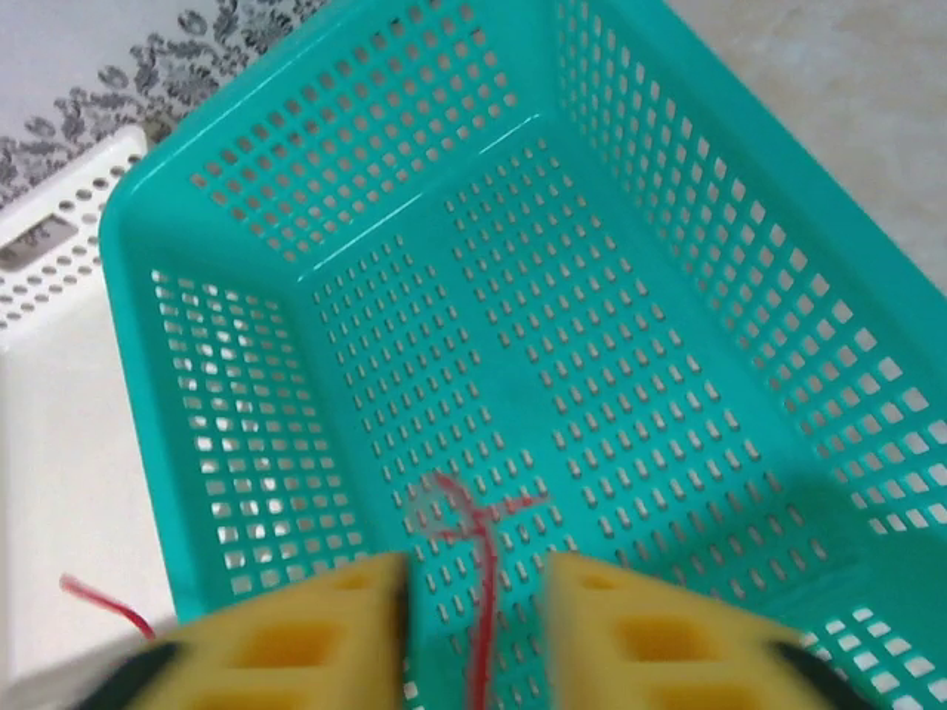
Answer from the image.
Question: is the white basket at (77, 509) to the right of the robot's gripper?
Answer: no

Question: Would you say the teal basket at (500, 244) is to the left of my fingertips?
Answer: no

Question: Is the teal basket at (500, 244) located up or down from the white basket at (77, 509), as seen in the picture?
Answer: up

Question: After the gripper moves 20 centimetres in its pointing direction, are the fingertips beyond the point level with the teal basket at (500, 244)?
Answer: no

Question: Does a 46 centimetres forward stroke of the gripper leave the fingertips short of the white basket at (77, 509)?
Answer: no

